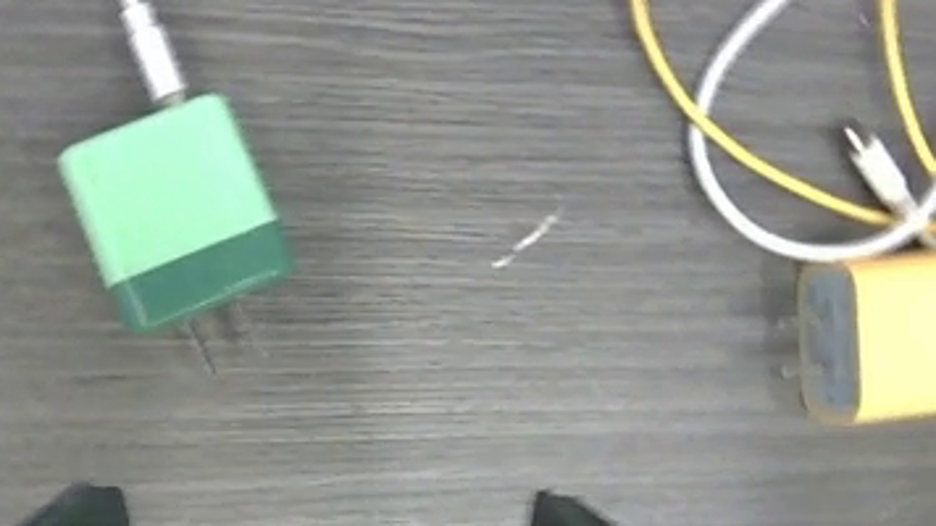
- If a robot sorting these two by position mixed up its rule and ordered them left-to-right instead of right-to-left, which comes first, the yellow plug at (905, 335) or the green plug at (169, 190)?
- the green plug
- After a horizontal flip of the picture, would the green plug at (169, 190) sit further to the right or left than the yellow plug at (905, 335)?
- right
